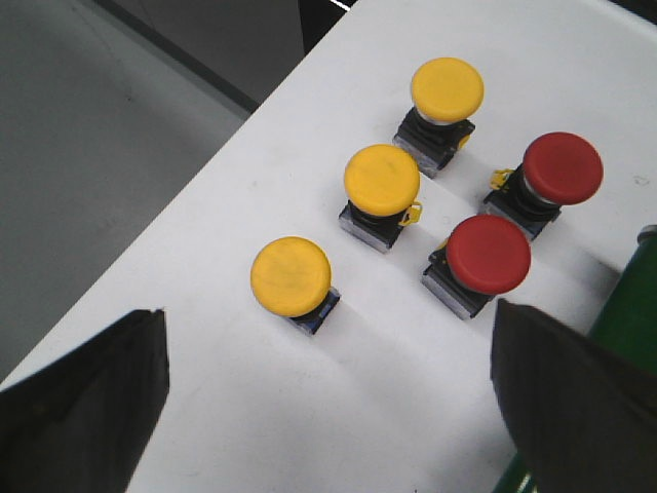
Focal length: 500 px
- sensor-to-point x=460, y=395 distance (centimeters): 28
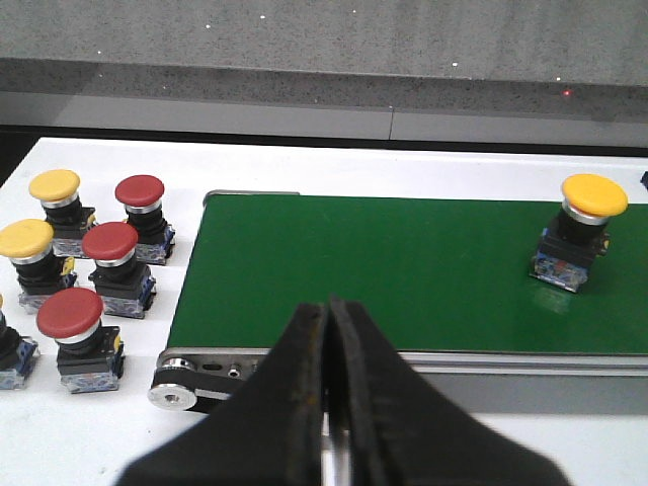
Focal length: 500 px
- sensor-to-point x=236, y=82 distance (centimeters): 54
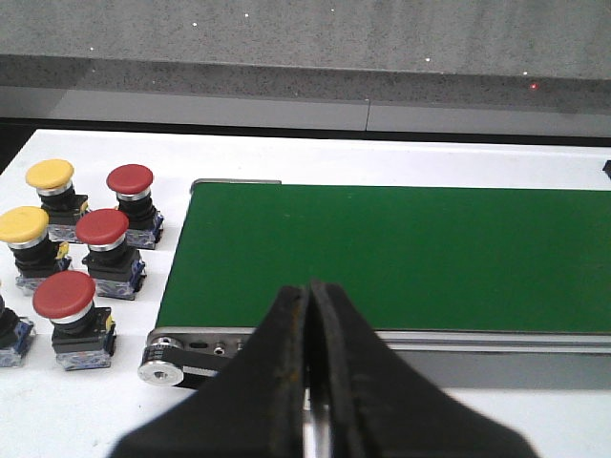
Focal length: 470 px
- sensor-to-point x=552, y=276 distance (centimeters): 35
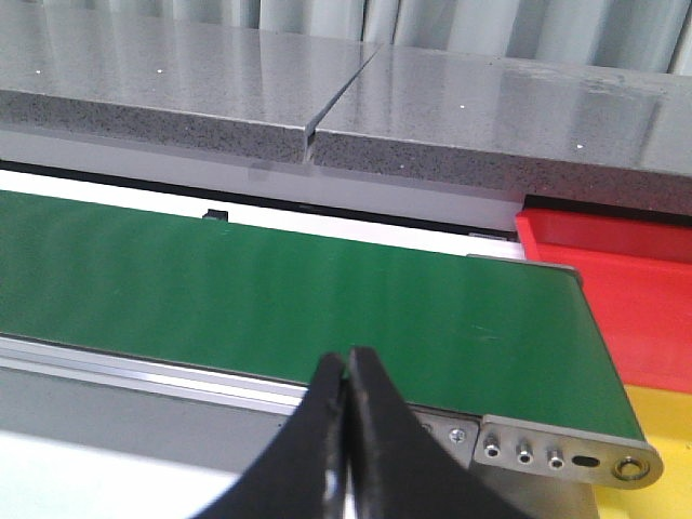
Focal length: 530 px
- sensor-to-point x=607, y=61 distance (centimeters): 112
